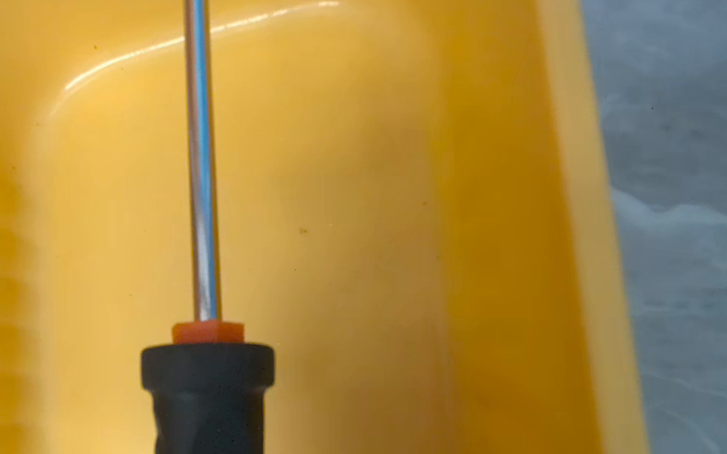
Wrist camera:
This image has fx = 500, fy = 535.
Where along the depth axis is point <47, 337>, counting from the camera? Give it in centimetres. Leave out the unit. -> 14
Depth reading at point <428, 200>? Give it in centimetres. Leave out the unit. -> 15
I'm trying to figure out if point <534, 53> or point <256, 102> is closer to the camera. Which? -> point <534, 53>
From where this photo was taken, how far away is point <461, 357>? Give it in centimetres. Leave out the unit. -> 14
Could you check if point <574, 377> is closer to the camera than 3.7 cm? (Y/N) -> N
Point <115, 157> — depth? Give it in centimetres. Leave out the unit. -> 16
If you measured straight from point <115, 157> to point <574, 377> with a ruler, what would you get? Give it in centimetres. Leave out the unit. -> 14
